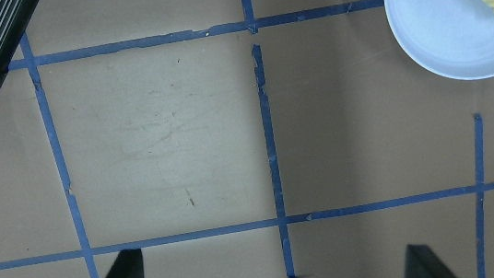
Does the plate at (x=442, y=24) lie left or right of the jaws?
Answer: right
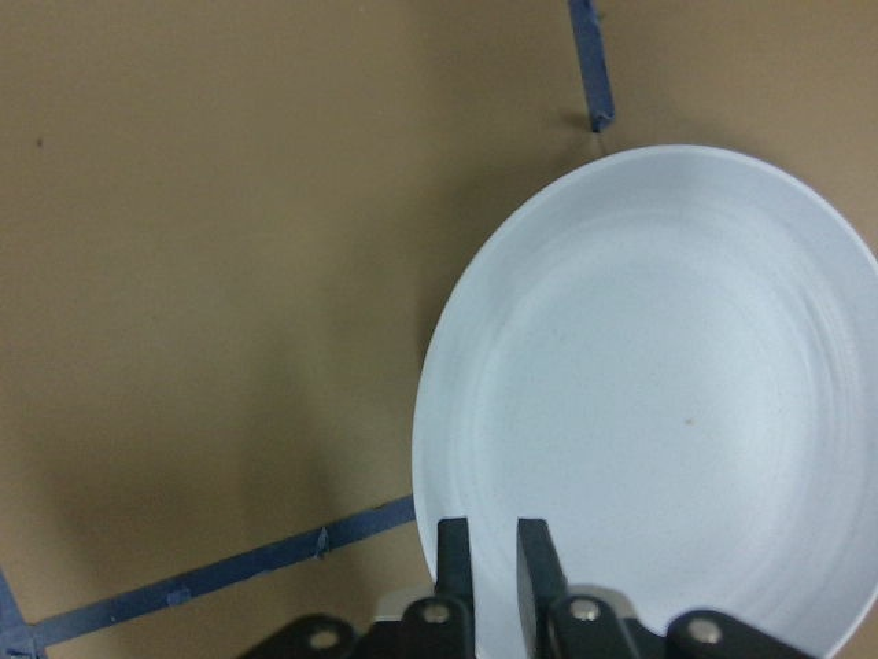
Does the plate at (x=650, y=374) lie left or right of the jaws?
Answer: right
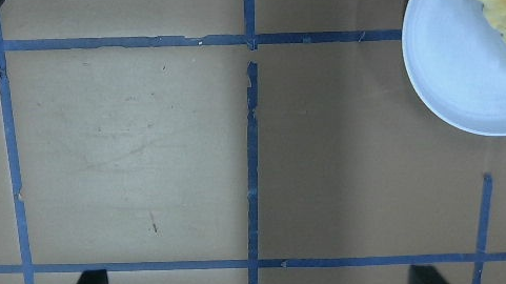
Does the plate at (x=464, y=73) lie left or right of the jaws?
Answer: right
